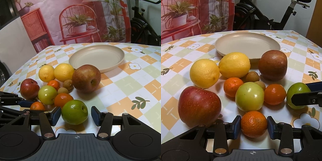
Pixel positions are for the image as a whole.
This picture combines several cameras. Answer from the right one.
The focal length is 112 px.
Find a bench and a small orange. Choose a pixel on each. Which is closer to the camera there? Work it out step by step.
Bench: pixel (166, 83), depth ≈ 20.5 cm
Small orange: pixel (253, 124), depth ≈ 13.3 cm
Comparison: 13.3 < 20.5
Closer: small orange
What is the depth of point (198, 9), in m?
0.68
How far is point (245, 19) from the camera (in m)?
1.15
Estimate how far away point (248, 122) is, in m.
0.14
